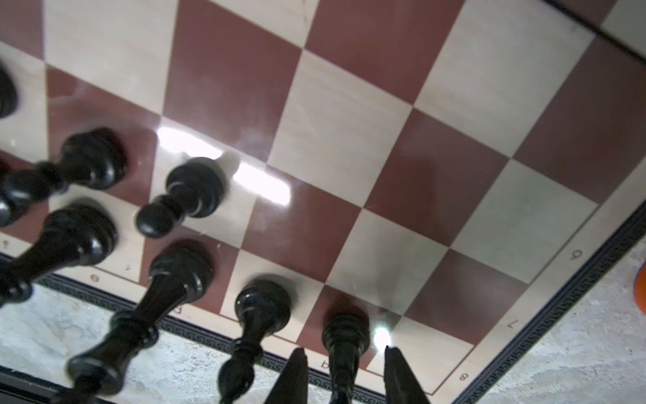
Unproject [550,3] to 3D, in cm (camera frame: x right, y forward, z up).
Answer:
(5.2, 6.0, 4.2)

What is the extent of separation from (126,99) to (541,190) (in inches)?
4.67

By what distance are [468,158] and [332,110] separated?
39 mm

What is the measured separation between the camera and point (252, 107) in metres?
0.08

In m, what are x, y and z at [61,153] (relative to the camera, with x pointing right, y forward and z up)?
(-0.068, 0.080, 0.012)

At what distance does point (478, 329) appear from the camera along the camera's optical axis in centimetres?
9.8

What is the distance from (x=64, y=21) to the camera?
0.247ft

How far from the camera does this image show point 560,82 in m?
0.07

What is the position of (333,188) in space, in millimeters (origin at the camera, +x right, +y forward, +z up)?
(4, 84, 4)

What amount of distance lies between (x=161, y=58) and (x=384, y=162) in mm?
64

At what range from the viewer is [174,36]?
7.3cm

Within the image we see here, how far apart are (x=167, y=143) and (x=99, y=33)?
0.03m

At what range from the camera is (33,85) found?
0.272ft

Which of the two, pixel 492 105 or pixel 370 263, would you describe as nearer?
pixel 492 105

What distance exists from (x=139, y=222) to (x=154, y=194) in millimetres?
27

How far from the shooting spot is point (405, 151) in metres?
0.08

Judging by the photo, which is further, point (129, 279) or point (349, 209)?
point (129, 279)

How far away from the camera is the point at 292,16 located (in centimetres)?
6.8

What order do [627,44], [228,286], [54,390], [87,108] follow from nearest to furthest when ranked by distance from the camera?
[627,44]
[87,108]
[228,286]
[54,390]

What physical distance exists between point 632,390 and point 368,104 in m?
0.18

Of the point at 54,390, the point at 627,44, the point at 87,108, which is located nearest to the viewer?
the point at 627,44

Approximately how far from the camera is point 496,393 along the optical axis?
13.3 cm
